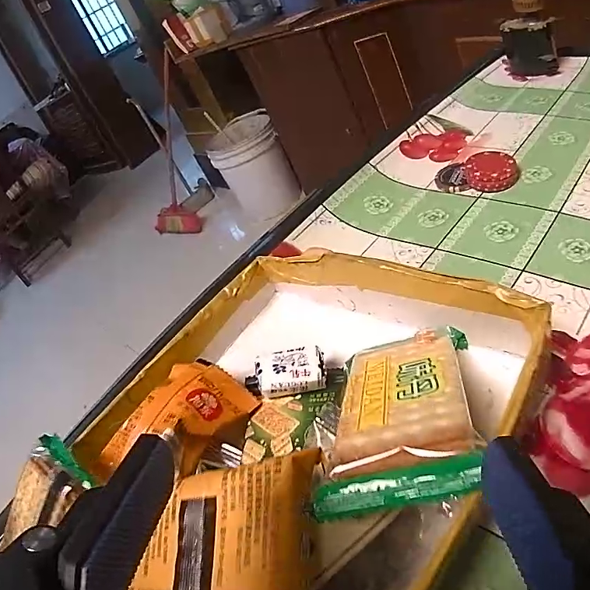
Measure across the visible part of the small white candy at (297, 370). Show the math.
True size: about 3.4 cm
Endpoints: (257, 378), (325, 366)
Size in pixels = sqrt((325 - 257)^2 + (378 - 366)^2) = 69 px
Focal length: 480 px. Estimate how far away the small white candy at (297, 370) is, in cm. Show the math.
Depth = focal length * true size / size in pixels = 480 * 3.4 / 69 = 23.7 cm
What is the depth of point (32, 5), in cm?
245.1
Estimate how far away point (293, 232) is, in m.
0.336
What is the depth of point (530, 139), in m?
0.342
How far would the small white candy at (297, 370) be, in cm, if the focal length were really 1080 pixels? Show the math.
Depth = focal length * true size / size in pixels = 1080 * 3.4 / 69 = 53.2 cm
